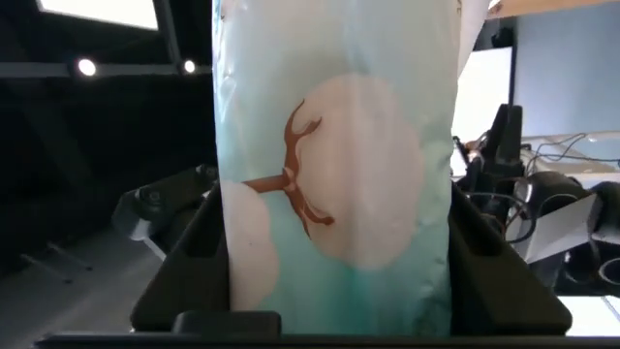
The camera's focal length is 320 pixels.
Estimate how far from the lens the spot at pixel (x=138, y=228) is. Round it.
Roughly 8 in.
